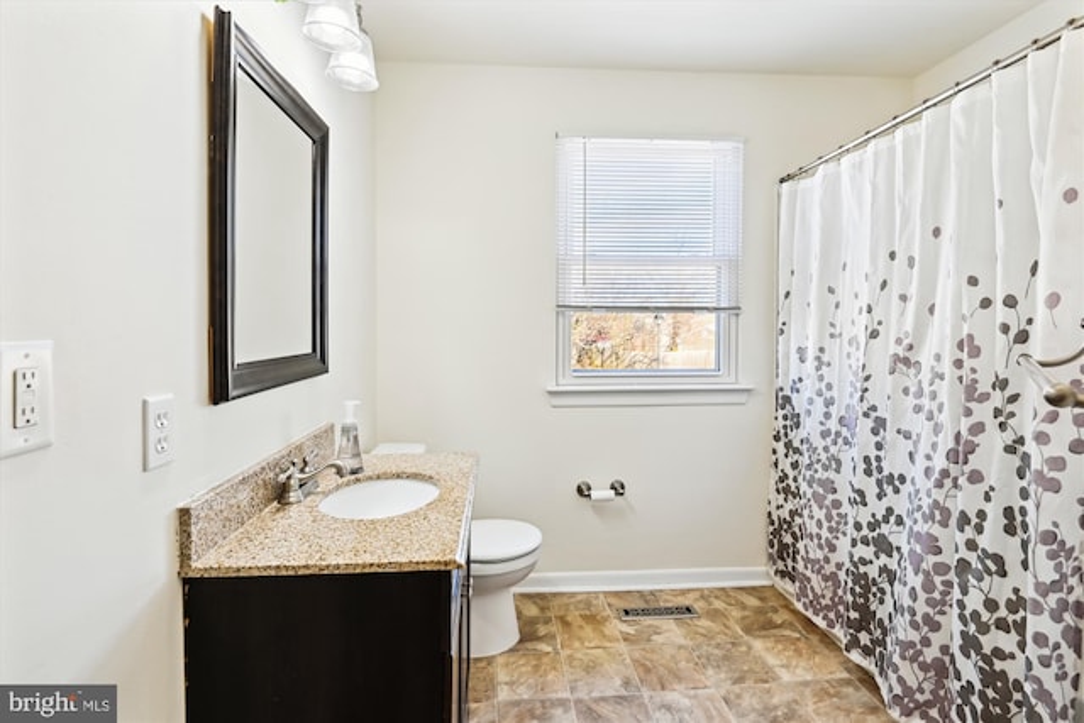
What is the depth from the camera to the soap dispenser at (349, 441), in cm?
174.7
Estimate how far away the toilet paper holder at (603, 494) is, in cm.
271.5
